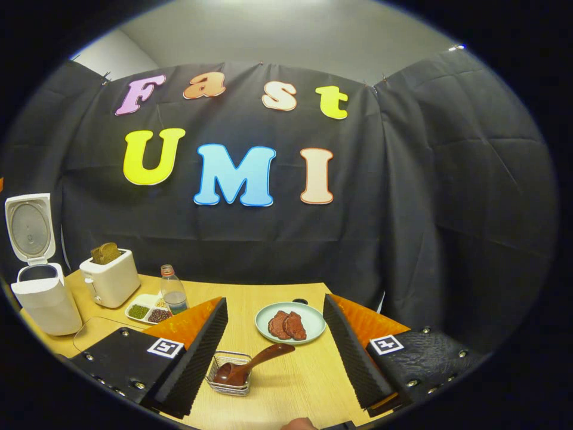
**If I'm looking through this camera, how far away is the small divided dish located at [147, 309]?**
402 millimeters

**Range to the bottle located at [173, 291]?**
357 millimeters

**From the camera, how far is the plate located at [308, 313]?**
499 millimeters

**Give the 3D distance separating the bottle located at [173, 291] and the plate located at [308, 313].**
380 millimeters

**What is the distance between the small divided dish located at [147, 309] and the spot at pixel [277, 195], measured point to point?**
714 millimeters

